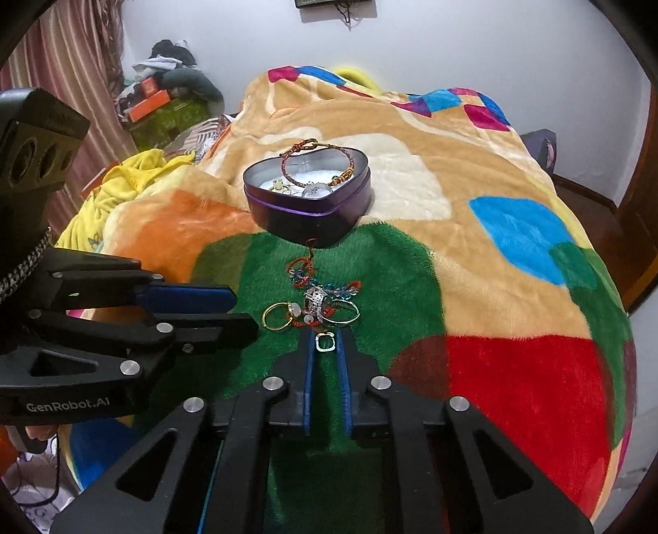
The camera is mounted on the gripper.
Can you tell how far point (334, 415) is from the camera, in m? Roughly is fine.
0.09
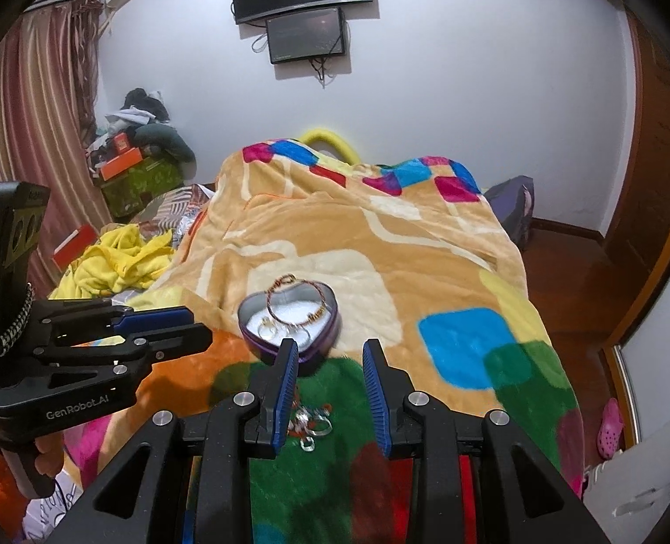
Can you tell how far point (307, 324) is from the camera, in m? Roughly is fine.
0.26
